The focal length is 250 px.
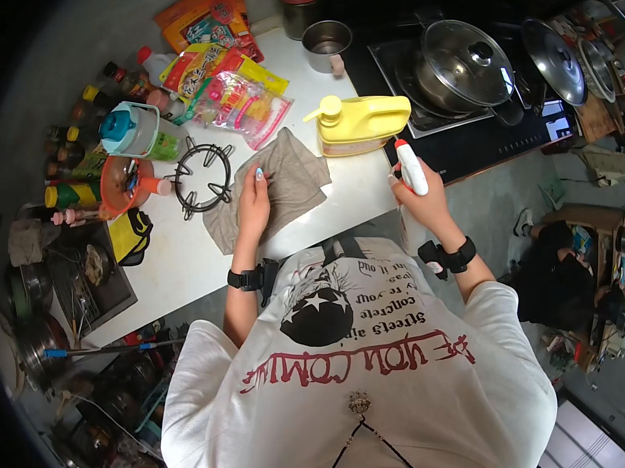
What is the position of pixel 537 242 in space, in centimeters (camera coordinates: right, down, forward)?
(138.5, 3.7, 107.3)

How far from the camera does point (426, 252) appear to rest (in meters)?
0.389

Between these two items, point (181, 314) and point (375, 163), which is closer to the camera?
point (375, 163)

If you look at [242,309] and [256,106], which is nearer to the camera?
[242,309]

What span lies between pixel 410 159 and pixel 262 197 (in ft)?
0.812

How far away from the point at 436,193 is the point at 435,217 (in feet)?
0.115

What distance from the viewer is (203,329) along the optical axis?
297mm

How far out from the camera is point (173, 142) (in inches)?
18.48

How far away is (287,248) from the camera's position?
1.877 ft

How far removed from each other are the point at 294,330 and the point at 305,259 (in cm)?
26.6

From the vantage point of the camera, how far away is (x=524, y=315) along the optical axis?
1240mm

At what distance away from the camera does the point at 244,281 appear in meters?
0.398

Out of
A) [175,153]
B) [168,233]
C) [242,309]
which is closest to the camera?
[242,309]

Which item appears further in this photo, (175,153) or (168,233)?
(168,233)

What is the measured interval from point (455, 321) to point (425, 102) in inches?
19.50

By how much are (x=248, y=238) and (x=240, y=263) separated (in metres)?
0.044

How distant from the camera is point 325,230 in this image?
1.825 ft

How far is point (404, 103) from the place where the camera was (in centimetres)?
31.3

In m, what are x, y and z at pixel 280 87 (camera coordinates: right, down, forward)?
(-0.090, -0.349, 0.517)

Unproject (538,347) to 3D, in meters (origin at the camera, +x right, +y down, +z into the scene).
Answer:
(2.034, 1.063, 1.375)

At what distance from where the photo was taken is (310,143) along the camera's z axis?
0.536m

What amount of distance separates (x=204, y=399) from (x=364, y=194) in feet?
1.578

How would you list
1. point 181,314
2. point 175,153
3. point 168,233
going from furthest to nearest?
point 181,314 > point 168,233 > point 175,153
